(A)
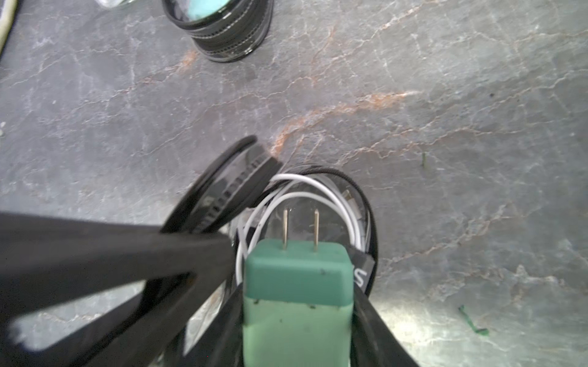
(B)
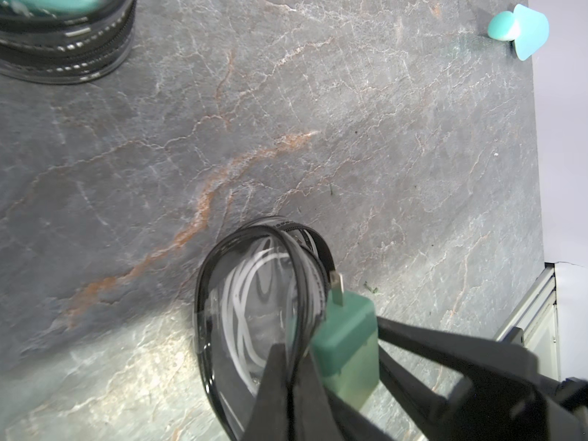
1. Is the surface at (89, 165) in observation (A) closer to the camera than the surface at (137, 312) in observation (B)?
No
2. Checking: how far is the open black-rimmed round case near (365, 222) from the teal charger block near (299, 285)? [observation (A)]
3.1 inches
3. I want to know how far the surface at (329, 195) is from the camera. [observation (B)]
7.6 inches
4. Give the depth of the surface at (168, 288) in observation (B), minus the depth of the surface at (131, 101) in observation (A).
-2.5 inches
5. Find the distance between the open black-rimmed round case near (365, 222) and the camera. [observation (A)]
5.3 inches
